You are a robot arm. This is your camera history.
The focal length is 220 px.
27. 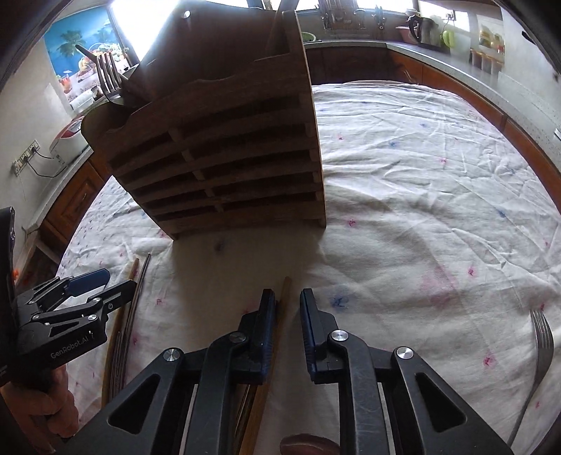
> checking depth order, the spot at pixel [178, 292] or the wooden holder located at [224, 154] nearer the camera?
The wooden holder located at [224, 154].
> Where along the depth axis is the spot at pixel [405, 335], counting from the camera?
About 9.7 centimetres.
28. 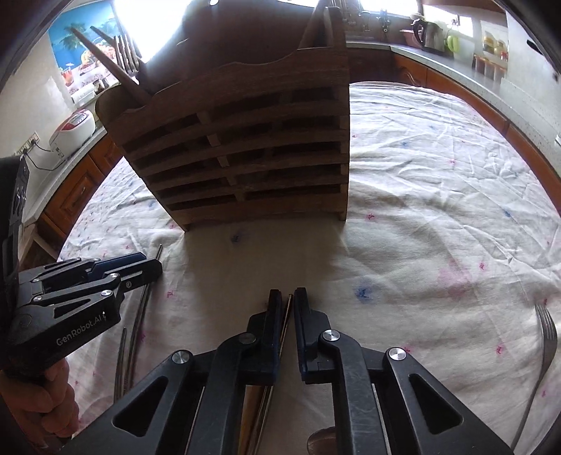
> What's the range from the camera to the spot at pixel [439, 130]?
About 20.1 centimetres.
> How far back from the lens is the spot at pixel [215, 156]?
About 11.2 centimetres.
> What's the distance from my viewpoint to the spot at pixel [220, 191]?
About 13.5 centimetres.
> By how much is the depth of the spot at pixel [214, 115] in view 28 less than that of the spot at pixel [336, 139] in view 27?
12.1 centimetres.
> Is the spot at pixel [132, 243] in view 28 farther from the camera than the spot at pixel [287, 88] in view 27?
Yes.
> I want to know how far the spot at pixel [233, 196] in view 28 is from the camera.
About 14.4 centimetres.
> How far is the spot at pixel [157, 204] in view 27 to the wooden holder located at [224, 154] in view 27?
About 7.6 centimetres.
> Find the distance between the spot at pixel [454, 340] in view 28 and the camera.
About 8.6 centimetres.
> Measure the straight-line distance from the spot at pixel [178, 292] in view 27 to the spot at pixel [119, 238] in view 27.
About 13.6 centimetres.
